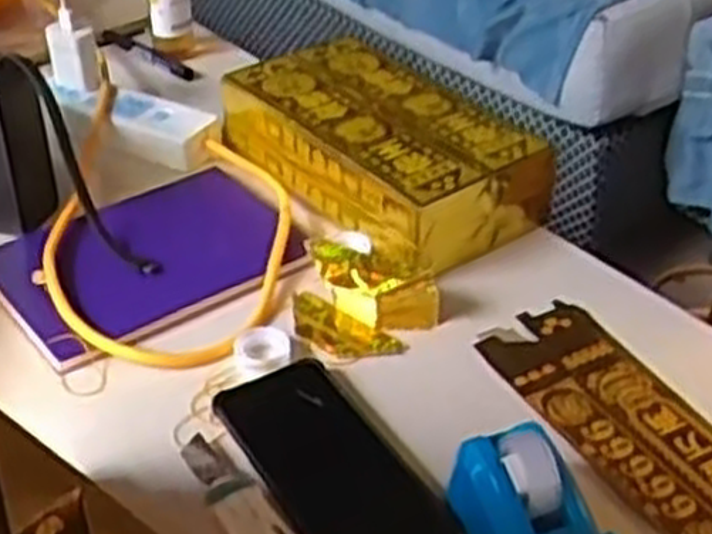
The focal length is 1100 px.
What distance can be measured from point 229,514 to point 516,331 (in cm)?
25.0

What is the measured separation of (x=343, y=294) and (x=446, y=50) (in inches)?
35.32

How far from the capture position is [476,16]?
1.52 meters

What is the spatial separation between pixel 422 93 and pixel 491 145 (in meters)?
0.10

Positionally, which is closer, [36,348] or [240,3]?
[36,348]

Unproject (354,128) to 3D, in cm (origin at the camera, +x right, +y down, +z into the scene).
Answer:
(-0.1, -10.5, 83.7)

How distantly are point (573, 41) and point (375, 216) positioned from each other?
0.69 meters

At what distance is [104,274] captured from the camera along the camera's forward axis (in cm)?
77.4

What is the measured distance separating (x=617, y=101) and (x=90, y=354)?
935 mm

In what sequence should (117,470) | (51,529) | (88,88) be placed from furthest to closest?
(88,88)
(117,470)
(51,529)

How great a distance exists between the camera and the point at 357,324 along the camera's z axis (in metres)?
0.75

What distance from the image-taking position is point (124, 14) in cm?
117.0

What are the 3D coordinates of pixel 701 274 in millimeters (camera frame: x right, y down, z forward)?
(545, 12, 1747)

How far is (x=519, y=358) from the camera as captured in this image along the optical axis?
72.6 cm

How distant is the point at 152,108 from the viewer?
944 millimetres

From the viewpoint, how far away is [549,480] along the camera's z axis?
56.3cm

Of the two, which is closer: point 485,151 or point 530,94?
point 485,151

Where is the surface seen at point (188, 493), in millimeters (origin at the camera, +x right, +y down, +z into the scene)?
(-94, 127, 614)

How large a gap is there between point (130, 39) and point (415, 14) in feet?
2.03

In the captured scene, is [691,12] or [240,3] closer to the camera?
[691,12]

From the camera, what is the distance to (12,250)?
0.81 m

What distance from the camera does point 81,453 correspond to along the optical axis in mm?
666

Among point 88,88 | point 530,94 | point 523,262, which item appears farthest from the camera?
point 530,94
